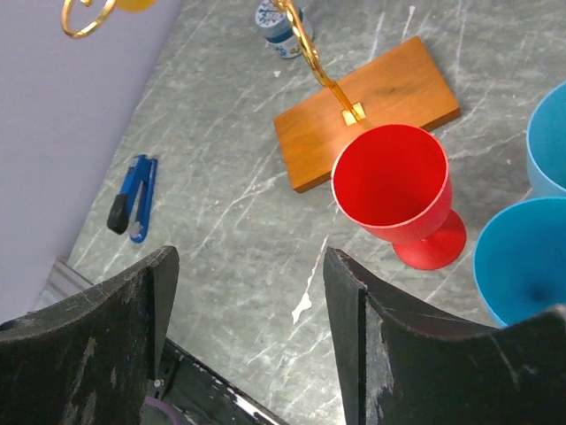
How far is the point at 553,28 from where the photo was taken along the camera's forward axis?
0.417 m

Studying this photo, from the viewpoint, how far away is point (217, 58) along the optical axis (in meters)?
0.679

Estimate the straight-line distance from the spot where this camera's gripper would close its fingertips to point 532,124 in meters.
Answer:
0.209

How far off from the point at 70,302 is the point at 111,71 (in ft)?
2.474

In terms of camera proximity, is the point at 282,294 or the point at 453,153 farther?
the point at 282,294

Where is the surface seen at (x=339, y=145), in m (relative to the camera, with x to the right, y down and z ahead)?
(0.069, -0.083, 0.480)

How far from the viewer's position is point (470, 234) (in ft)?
1.301

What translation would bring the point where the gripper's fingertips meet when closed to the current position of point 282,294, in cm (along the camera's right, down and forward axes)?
(1.2, 8.4, 33.0)

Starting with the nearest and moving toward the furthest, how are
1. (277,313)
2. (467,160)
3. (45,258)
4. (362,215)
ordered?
(362,215)
(467,160)
(277,313)
(45,258)

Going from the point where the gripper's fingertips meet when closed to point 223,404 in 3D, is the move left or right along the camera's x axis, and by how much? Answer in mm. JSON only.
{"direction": "left", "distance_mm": 62}

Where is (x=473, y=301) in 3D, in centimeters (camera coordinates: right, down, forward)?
(18.3, 8.6, 37.7)

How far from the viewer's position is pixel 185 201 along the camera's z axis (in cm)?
61.1

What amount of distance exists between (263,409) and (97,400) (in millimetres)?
413

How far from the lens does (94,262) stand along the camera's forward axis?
683 millimetres

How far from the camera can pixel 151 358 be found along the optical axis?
0.119 metres

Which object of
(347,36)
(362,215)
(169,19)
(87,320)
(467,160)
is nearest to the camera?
(87,320)

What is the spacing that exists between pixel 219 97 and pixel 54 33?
1.002 feet

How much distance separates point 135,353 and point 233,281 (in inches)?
16.59

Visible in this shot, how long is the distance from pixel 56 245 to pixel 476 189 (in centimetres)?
72.2

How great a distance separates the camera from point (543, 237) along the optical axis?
0.265m

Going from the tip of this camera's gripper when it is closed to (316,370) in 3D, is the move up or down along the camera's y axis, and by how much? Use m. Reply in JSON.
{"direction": "down", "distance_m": 0.158}

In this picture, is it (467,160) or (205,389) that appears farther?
(205,389)

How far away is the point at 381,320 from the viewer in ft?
0.264

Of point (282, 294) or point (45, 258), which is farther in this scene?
point (45, 258)

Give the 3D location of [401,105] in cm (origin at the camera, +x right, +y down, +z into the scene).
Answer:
(13.7, -12.5, 45.4)

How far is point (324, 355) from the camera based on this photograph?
43.1 centimetres

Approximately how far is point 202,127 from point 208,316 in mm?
314
